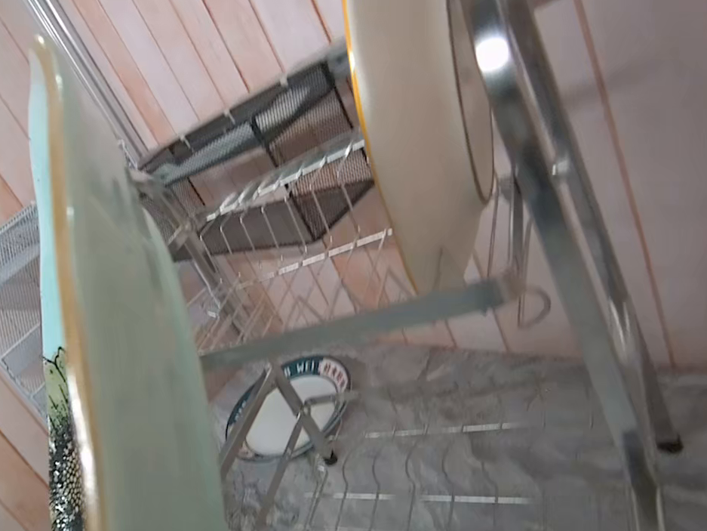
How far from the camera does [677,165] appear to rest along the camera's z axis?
50.3 centimetres

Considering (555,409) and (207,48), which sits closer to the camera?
(555,409)

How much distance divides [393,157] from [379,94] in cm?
2.2

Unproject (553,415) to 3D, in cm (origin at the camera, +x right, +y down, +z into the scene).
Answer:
(18.4, 14.2, 57.6)

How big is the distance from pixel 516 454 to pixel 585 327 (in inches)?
12.27

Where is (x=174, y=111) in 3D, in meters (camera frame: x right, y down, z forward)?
(-0.280, -0.227, 0.770)

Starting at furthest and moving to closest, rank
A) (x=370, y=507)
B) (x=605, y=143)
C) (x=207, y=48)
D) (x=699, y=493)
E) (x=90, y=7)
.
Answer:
(x=90, y=7), (x=207, y=48), (x=370, y=507), (x=605, y=143), (x=699, y=493)

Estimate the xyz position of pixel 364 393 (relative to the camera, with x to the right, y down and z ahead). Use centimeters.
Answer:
(0.8, 16.4, 71.7)

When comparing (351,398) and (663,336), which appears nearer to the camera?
(663,336)

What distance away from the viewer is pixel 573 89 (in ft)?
1.67

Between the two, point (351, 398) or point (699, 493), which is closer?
point (699, 493)

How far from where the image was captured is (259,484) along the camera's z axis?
0.65 meters

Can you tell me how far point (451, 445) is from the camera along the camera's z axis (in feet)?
1.94

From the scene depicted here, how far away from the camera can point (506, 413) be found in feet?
1.97

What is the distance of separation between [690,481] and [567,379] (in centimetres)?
14.3

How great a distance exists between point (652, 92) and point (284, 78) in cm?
31.3

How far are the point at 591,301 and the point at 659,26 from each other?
27.1 cm

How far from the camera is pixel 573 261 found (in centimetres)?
26.3

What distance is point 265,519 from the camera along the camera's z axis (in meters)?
0.56

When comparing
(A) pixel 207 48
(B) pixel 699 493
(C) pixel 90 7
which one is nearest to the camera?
(B) pixel 699 493

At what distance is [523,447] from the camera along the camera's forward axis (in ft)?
1.83

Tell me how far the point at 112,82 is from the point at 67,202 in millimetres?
865

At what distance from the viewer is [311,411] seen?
2.166 ft
